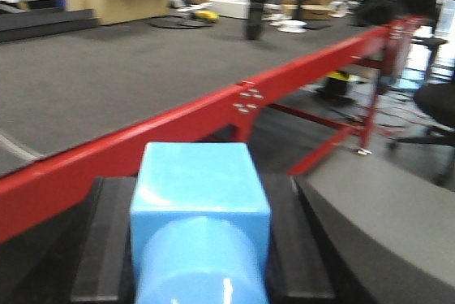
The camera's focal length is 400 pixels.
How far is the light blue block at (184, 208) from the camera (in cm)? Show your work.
Physical size ≈ 3.2 cm
Opposite edges: (131, 210), (269, 205)
Size in pixels = √((269 - 131)² + (210 - 205)²) = 138 px
Distance = focal length × physical size / size in pixels = 400 × 3.2 / 138 = 9.3 cm
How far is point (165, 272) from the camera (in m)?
0.080
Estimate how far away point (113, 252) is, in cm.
8.9
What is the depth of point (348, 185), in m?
1.872
